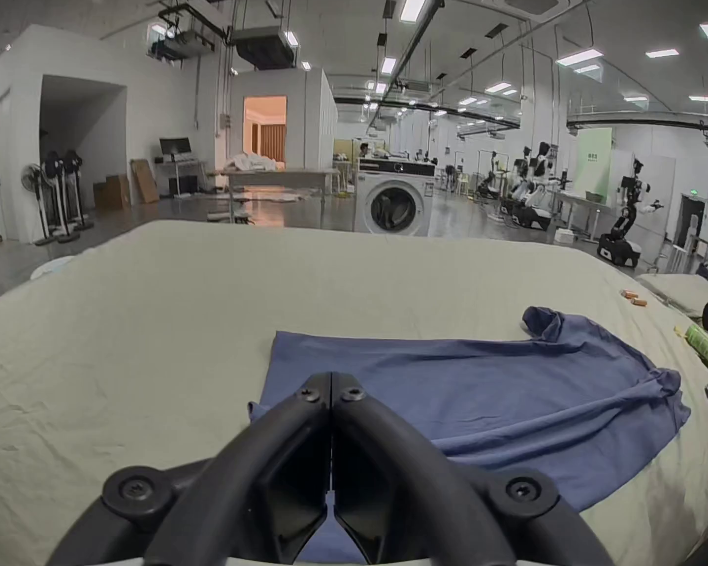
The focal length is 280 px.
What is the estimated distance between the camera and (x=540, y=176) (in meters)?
4.008

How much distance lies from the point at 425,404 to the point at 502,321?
29.2 centimetres

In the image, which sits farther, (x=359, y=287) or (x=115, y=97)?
(x=115, y=97)

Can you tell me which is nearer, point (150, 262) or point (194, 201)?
point (150, 262)

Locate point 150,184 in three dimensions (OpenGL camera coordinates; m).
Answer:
(-3.934, 1.835, -4.212)

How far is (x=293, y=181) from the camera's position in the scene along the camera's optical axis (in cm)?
192.1

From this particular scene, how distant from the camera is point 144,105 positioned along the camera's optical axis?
3.596m

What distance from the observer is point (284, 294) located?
55.8 cm

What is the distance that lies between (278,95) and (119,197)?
4.422 m

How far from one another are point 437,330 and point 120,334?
54.9 centimetres

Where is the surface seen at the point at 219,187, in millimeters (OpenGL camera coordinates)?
(-3157, 2226, -5794)

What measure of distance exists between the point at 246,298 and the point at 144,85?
6.134m

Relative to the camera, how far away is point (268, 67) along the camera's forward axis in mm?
5163

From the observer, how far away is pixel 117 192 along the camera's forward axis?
142.46 inches

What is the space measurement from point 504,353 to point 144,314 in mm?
627

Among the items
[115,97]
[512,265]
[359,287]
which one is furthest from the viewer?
[115,97]

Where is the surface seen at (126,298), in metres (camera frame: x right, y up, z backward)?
(-0.465, -0.044, -0.448)

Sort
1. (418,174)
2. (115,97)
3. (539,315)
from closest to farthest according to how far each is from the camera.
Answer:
(539,315), (418,174), (115,97)

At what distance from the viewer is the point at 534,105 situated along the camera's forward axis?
5.008 m

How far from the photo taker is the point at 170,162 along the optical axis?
4526 millimetres

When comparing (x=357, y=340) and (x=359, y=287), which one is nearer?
(x=357, y=340)

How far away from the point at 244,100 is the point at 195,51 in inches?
73.47

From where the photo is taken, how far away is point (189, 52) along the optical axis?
3.973m
